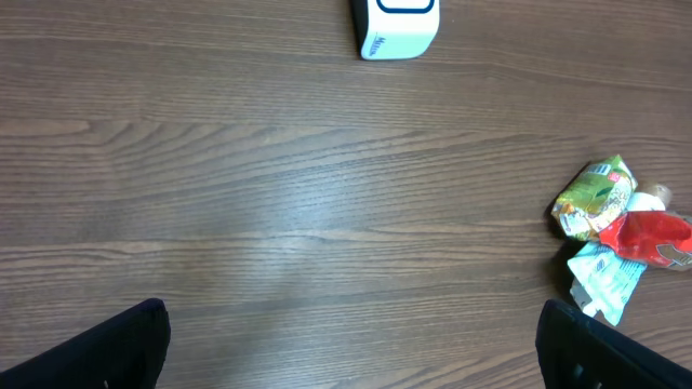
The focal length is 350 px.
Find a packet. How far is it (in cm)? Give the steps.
Pixel: (591, 201)
Edge pixels: (576, 178), (616, 218)
Size in the image = √((616 - 576)² + (218 - 178)²) = 57 px
Physical size ≈ 7.4 cm
Depth = focal length · physical size / size in the image = 350 · 7.4 / 57 = 45.4 cm
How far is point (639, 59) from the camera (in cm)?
57.3
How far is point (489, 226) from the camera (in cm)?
45.2
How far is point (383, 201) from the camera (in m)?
0.420
